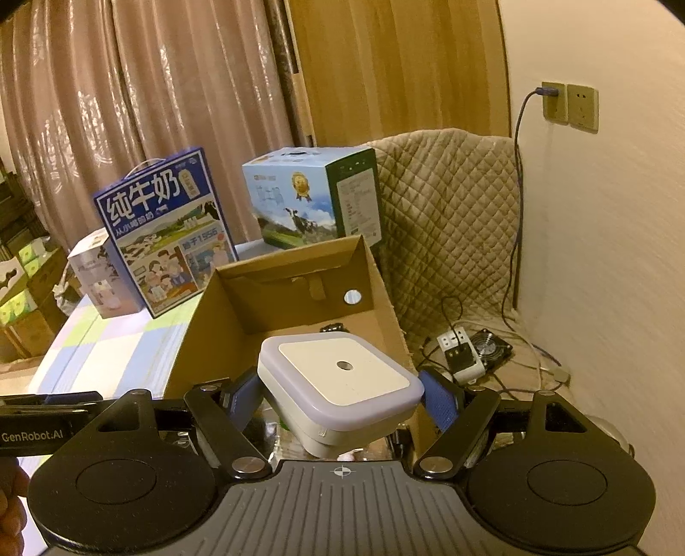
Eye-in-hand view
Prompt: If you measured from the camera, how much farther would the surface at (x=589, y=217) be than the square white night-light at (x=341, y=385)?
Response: That's about 0.372 m.

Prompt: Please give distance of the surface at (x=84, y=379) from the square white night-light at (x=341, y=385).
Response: About 0.616 m apart.

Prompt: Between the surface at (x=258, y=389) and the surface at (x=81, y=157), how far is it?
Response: Around 1.918 m, point to point.

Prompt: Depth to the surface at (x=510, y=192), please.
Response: I'd estimate 0.690 m.

